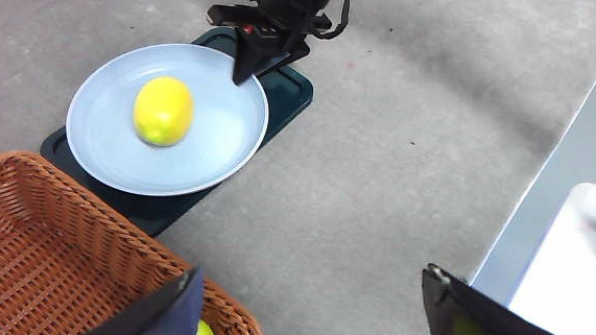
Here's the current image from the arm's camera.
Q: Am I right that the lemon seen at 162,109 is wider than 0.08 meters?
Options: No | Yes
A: No
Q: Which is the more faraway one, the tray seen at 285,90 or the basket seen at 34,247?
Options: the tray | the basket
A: the tray
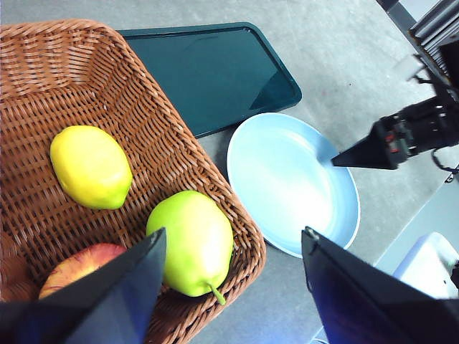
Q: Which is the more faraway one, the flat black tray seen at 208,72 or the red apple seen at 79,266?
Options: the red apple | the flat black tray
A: the flat black tray
